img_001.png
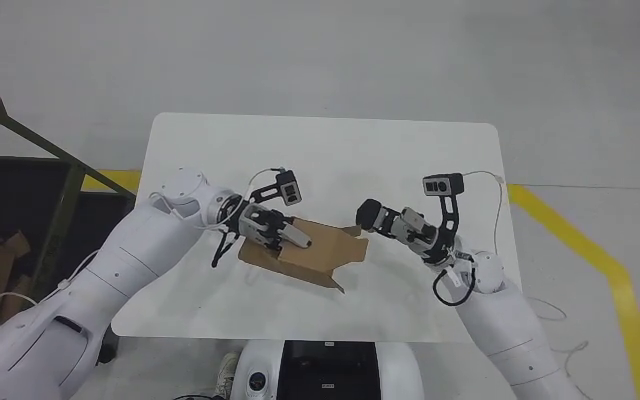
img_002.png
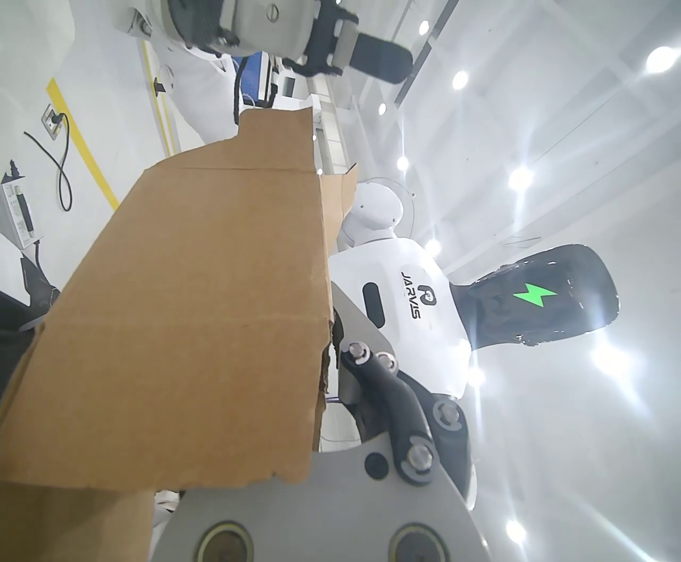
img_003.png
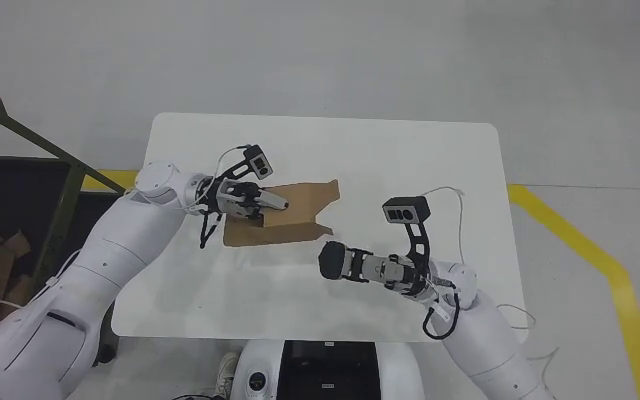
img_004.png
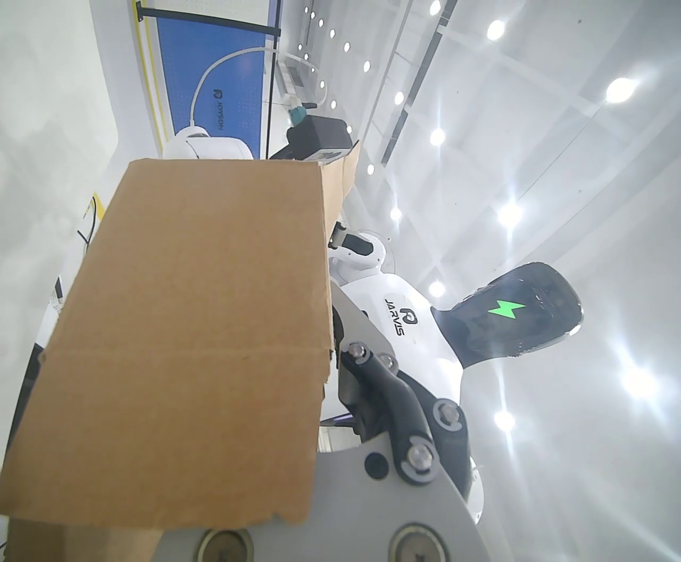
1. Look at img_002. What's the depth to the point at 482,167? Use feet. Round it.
From the lens, the point at 482,167 is about 13 ft away.
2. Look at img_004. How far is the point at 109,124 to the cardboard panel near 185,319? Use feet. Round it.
Between the point at 109,124 and the cardboard panel near 185,319, the distance is 2 ft.
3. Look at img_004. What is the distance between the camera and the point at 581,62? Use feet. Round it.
The camera is separated from the point at 581,62 by 9 ft.
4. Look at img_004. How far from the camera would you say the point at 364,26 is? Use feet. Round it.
The camera's distance to the point at 364,26 comes out to 16 ft.
